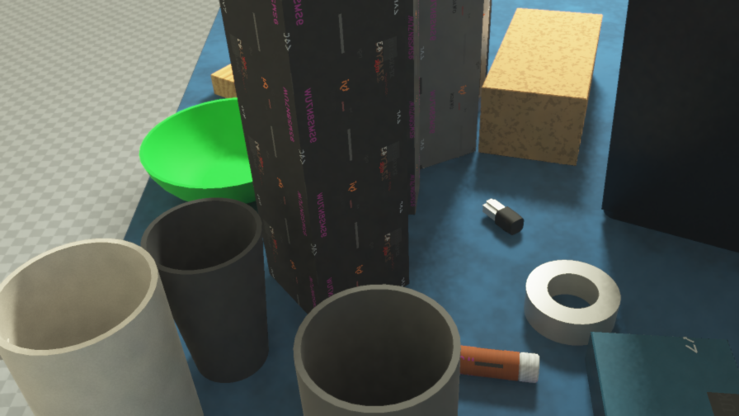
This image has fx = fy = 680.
The plug at (504, 216) is at a depth of 50.7 cm.
The distance from the cup at (218, 293) to the box at (540, 87) is 32.8 cm.
Between point (58, 179) and the box at (540, 87), the greater distance from the camera belongs to point (58, 179).
Seen from the camera, the cup at (218, 293) lies at a depth of 35.9 cm.
Point (176, 242) lies at roughly 39.7 cm from the camera.
Between point (576, 359) and point (457, 44), the one lying at greater depth is point (457, 44).
The Euclidean distance from point (457, 44) to the plug at (504, 216) measures 13.8 cm.
In this photo, of point (96, 410) and point (313, 301), the more distant one is point (313, 301).
